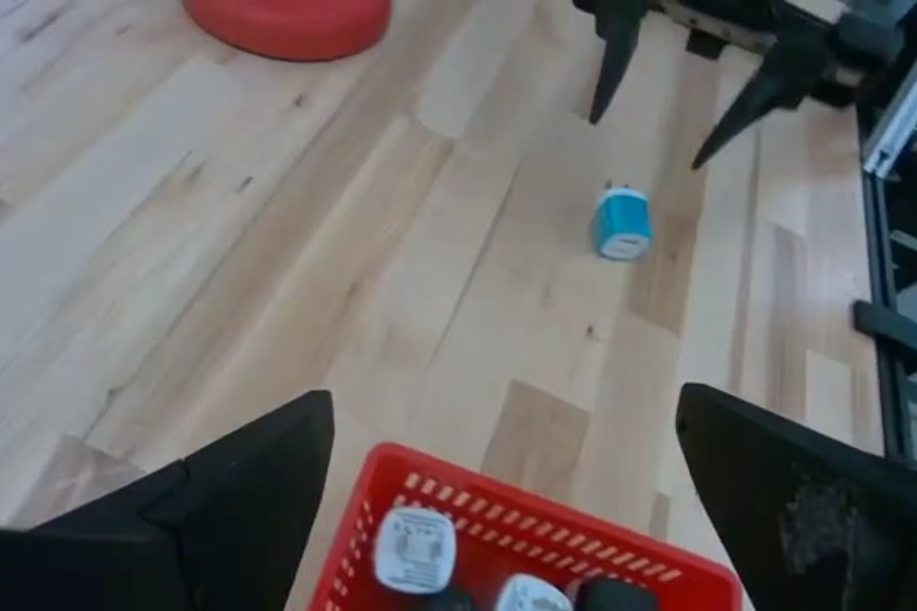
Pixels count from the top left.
Am I supposed to move up or down in my camera frame to point at the red slotted basket @ (523,535)?
Needs to go down.
In image terms, is the red slotted basket @ (523,535) left of the end effector?
No.
how much further forward from the jaw tips to the red slotted basket @ (523,535)
3.2 inches or so.
